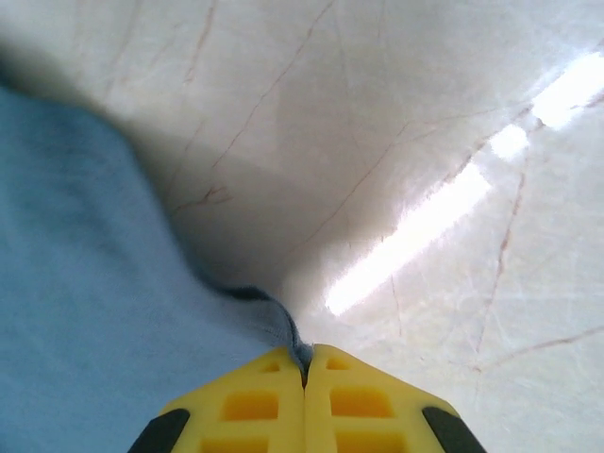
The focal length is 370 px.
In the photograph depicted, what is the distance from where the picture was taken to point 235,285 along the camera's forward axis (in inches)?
4.60

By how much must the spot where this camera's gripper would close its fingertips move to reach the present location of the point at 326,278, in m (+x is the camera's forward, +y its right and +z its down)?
(0.019, 0.007, -0.020)

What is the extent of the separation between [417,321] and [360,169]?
55 mm

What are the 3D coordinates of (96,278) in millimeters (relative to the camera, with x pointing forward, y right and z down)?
(113, -62, 16)

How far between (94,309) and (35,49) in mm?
77

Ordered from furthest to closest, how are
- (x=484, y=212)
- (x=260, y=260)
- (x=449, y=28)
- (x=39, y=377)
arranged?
1. (x=39, y=377)
2. (x=260, y=260)
3. (x=484, y=212)
4. (x=449, y=28)

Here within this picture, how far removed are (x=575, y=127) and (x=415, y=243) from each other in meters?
0.04

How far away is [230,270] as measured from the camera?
117 mm

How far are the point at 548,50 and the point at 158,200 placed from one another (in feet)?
0.32

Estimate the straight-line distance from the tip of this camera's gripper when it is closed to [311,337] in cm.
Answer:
3.5

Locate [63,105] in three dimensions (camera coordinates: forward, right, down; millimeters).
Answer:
(92, -59, -31)

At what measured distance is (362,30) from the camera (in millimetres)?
74

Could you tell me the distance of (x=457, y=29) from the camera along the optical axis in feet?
0.23

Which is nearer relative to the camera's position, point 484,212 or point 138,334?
point 484,212

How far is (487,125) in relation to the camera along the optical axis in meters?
0.08

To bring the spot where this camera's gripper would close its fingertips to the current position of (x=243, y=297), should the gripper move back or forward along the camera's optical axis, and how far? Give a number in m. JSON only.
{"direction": "forward", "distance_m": 0.020}

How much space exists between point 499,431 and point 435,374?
4.1cm

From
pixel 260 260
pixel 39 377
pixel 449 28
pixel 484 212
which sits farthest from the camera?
pixel 39 377

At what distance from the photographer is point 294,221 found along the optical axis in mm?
102

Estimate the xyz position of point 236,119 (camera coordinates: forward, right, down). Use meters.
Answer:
(0.089, -0.015, -0.026)

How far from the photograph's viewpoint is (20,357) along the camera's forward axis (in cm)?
14.3

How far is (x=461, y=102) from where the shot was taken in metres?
0.08

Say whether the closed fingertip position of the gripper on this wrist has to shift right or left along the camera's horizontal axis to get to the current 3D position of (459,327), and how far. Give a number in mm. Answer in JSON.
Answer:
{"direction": "right", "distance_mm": 49}

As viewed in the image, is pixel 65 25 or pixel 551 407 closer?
pixel 65 25

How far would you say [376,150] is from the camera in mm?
88

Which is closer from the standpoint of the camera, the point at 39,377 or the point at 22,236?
the point at 22,236

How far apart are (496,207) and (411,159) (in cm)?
2.5
